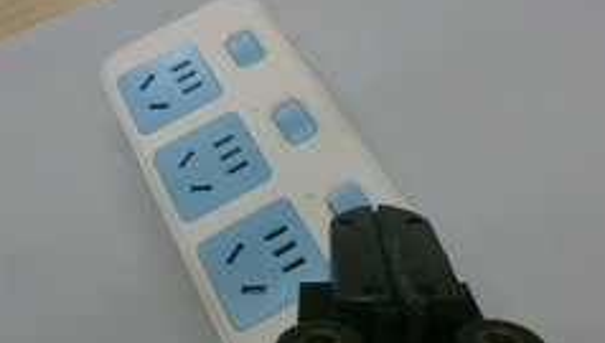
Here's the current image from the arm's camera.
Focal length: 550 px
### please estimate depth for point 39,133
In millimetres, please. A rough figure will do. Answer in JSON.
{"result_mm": 256}

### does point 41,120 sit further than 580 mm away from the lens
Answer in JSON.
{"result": false}

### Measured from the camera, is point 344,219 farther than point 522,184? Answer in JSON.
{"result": false}

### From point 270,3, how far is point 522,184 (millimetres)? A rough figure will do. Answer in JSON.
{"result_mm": 147}

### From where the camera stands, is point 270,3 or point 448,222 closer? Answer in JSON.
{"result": "point 448,222"}

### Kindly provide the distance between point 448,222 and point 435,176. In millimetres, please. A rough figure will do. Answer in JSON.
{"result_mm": 20}

